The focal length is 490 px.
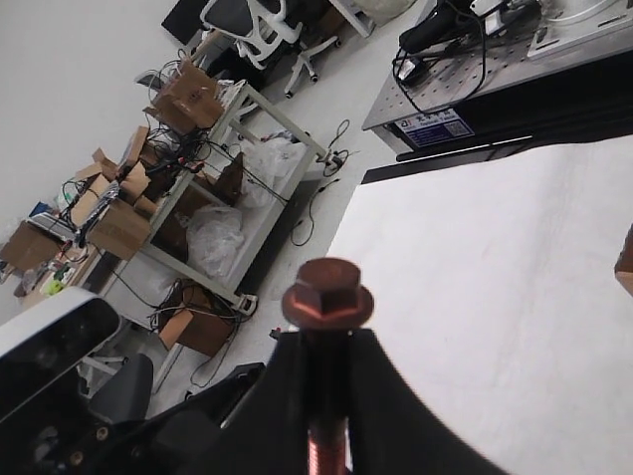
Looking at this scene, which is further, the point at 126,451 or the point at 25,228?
the point at 25,228

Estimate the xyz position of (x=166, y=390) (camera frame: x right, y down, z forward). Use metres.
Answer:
(-0.830, 0.847, 2.787)

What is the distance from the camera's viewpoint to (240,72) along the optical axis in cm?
424.5

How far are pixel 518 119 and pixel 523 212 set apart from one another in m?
0.175

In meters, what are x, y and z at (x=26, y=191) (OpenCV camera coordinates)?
(-1.958, -0.311, 3.354)

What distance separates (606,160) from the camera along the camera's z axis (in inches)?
19.83

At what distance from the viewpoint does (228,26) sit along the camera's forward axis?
336.0 centimetres

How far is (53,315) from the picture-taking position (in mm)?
179

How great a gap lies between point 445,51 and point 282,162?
197.2 cm

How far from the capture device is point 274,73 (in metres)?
4.459

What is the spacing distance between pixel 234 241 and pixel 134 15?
89.94 inches

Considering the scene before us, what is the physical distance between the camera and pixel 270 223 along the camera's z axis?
2621 mm

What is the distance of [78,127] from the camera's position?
3.532m

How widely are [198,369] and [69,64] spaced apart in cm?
241.7

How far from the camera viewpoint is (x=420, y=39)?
2.419 feet

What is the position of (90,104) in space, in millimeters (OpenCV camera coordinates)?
(-1646, -971, 3578)

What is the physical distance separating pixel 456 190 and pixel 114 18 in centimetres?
382.5

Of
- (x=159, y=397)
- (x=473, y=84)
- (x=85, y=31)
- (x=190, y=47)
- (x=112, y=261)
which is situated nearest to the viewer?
(x=473, y=84)

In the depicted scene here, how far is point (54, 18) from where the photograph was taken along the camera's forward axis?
3.469 m

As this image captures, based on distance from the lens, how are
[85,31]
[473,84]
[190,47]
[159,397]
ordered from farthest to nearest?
[190,47] → [85,31] → [159,397] → [473,84]

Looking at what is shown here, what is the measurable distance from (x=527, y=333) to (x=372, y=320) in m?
0.218

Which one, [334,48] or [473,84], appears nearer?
[473,84]

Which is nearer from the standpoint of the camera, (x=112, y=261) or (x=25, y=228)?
(x=112, y=261)
